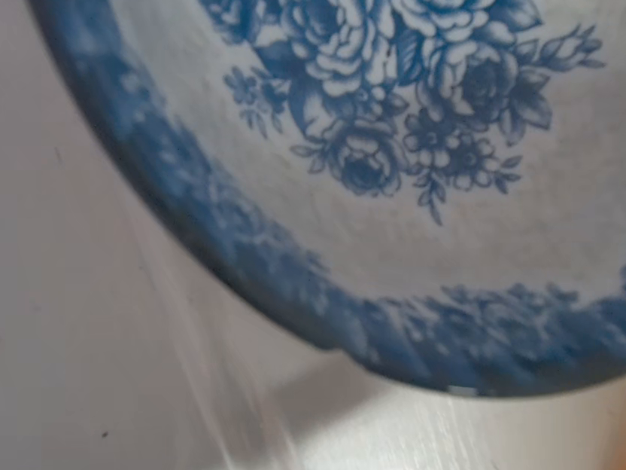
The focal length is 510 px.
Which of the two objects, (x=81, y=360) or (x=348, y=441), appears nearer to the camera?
(x=81, y=360)

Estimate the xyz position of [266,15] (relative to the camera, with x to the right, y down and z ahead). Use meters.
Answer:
(-0.009, -0.040, 0.096)

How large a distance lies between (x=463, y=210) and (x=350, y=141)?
0.087 ft

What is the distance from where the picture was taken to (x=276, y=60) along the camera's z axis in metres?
0.097

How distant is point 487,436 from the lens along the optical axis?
13.3 cm

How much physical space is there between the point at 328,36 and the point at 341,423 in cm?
8.0

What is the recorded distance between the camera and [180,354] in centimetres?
10.6

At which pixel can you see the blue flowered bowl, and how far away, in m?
(396, 12), 0.105 m

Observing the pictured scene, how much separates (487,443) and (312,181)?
0.265 ft

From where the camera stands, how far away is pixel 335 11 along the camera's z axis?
101mm

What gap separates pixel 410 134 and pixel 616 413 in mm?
99

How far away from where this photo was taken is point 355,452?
4.76 inches

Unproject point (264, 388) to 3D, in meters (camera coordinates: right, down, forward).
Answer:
(-0.011, 0.032, 0.112)

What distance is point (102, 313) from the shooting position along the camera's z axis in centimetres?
10.0

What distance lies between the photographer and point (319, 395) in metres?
0.117

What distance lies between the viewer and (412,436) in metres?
0.126
